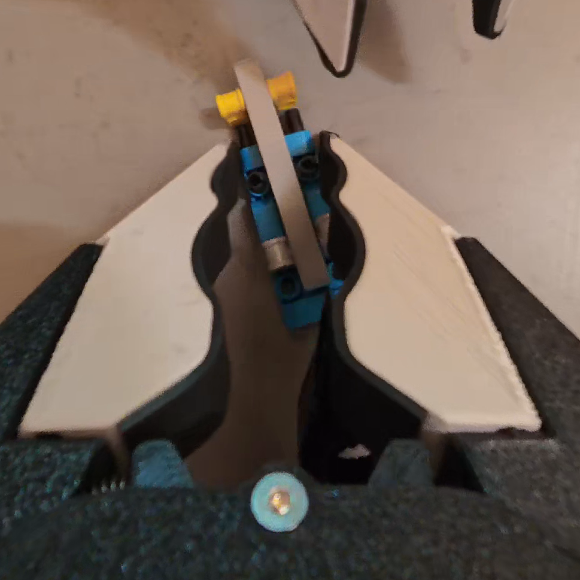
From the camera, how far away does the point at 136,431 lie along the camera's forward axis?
6.8cm

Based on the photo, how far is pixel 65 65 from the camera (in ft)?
0.491

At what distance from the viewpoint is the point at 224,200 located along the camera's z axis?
0.119m

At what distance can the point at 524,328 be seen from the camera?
0.079m

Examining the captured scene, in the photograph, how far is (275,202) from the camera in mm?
143

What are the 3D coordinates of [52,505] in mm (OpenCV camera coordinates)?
(-27, 23, 61)

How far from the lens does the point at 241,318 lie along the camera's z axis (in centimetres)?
15.6

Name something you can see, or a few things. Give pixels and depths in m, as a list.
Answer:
- small blue brick assembly [285, 231]: 0.138 m

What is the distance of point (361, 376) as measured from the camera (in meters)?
0.073

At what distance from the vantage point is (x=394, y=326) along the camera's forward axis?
7.9 centimetres
